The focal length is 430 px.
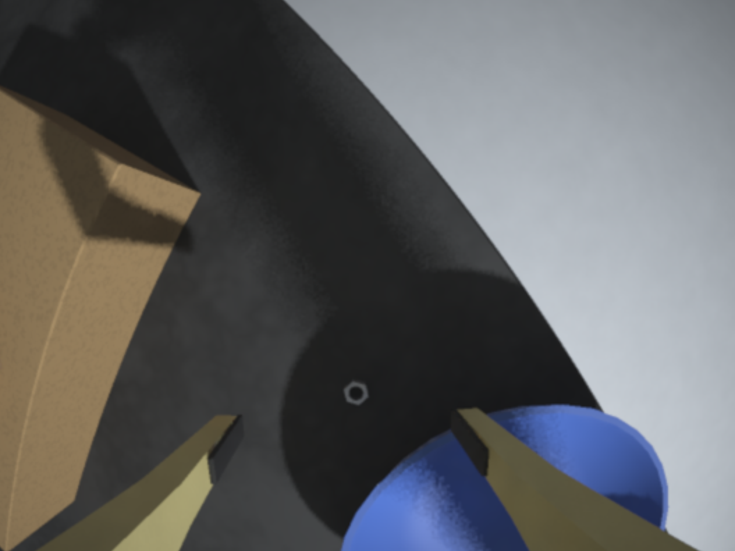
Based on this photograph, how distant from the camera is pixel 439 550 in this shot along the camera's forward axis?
0.611 feet

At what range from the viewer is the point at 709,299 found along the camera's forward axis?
1.054m

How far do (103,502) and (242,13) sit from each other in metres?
0.289

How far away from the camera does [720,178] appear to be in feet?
3.417

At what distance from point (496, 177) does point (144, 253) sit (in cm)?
103.1

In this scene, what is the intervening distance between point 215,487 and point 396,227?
0.160m

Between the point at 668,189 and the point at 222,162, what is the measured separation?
1.319 metres

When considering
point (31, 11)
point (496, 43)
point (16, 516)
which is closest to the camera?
point (16, 516)

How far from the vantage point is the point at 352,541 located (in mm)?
148

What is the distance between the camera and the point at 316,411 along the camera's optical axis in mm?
191

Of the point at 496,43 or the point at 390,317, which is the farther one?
the point at 496,43

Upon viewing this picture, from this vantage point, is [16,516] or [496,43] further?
[496,43]

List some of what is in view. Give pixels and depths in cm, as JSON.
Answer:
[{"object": "box", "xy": [48, 297], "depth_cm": 12.4}, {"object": "bowl", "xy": [465, 530], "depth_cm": 18.6}, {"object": "nut", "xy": [357, 398], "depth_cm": 18.8}]

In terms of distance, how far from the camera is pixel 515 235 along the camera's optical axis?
3.515 ft

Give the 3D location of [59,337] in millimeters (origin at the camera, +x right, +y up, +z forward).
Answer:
(-116, -23, 130)

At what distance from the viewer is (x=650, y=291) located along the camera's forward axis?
41.78 inches

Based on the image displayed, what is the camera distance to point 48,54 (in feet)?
0.627

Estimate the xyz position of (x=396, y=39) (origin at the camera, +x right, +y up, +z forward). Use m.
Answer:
(0.082, 0.657, 1.067)
